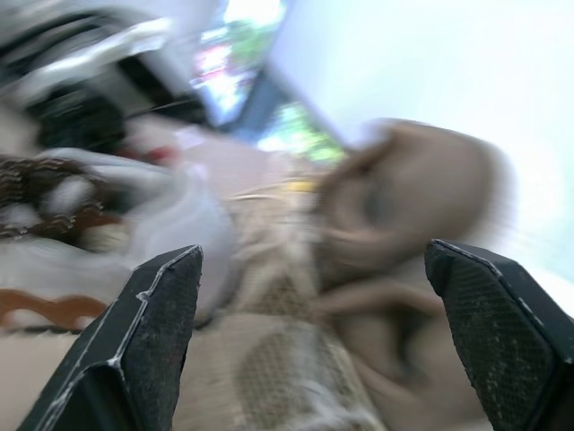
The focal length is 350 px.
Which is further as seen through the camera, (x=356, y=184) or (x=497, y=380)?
(x=356, y=184)

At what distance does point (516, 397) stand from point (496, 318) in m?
0.015

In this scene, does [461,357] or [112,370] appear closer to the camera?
[112,370]

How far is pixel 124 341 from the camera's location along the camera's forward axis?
6.0 centimetres

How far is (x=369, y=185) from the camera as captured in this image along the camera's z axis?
226mm

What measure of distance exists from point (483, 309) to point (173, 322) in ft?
0.228

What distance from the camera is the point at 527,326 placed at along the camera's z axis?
0.206ft

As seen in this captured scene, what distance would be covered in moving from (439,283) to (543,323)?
0.125 ft

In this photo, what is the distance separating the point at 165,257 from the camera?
8.8cm

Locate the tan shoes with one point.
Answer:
[404,206]

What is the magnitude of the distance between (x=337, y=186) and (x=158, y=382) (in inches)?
7.07

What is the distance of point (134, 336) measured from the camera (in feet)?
0.203

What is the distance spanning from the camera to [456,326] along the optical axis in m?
0.090

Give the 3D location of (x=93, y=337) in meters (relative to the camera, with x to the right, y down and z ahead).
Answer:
(-0.035, 0.021, 0.062)

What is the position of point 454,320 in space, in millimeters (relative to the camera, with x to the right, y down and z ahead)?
(44, 27, 91)

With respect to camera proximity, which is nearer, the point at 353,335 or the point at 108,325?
the point at 108,325

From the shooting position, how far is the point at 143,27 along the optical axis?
0.561ft

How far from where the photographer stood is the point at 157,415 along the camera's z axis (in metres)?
0.068
